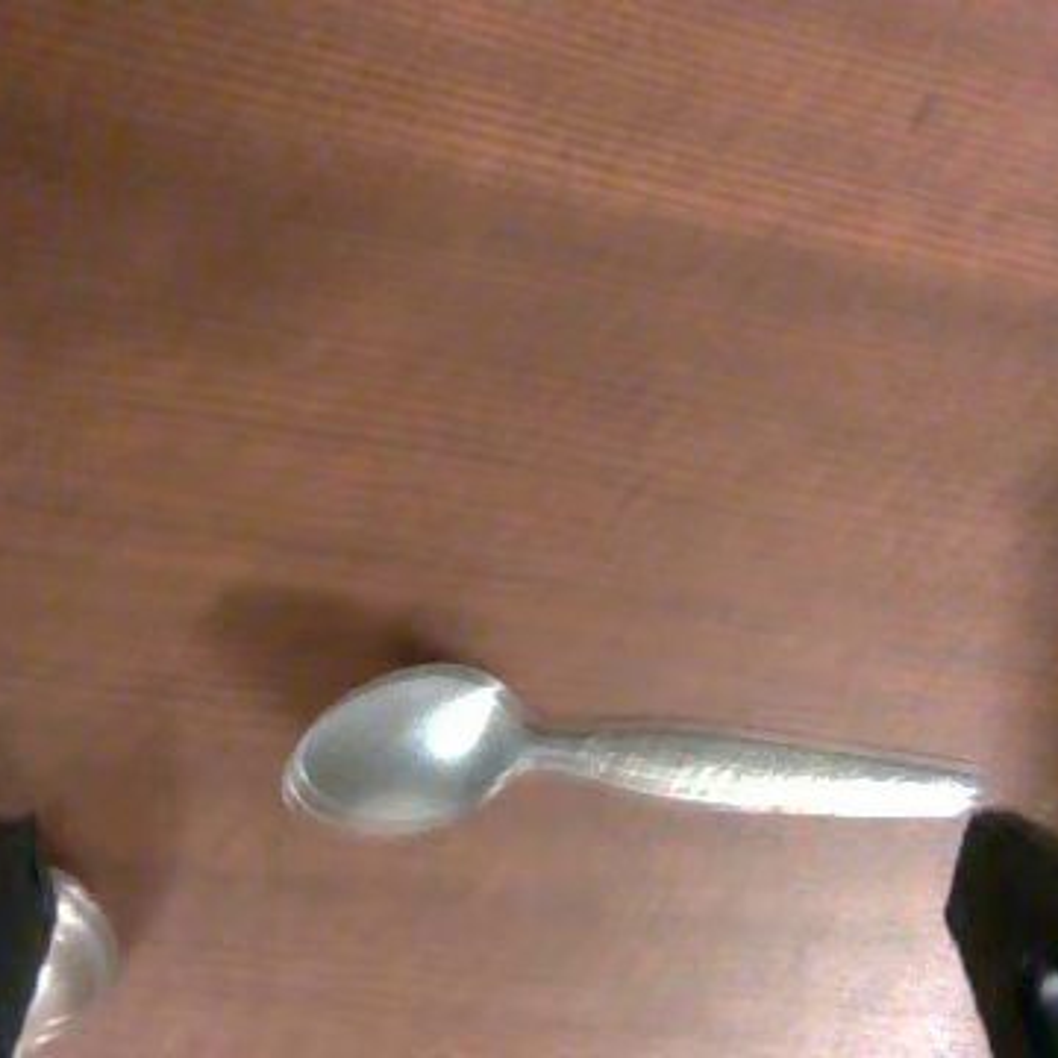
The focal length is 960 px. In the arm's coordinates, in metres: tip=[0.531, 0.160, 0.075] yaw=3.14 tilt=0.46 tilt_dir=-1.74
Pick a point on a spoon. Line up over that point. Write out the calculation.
Spoon: pixel (418, 747)
Where the gripper would land: (468, 717)
Error right in the picture ≈ -0.009 m
Error up in the picture ≈ -0.005 m
Picture right, in the arm's axes = (cos(yaw), sin(yaw)) = (cos(3.14), sin(3.14)) = (-1.000, 0.002)
Picture up, in the arm's axes = (-sin(yaw), cos(yaw)) = (-0.002, -1.000)
Move = error right · picture right + error up · picture up = -0.009 · (-1.000, 0.002) + (-0.005) · (-0.002, -1.000) = (0.009, 0.005) m
New position = tip + move = (0.531, 0.160) + (0.009, 0.005) = (0.540, 0.165) m
Length of the move = √(0.009² + 0.005²) = 0.010 m
Already lined up (within 0.02 m)? 0.010 < 0.02, so yes
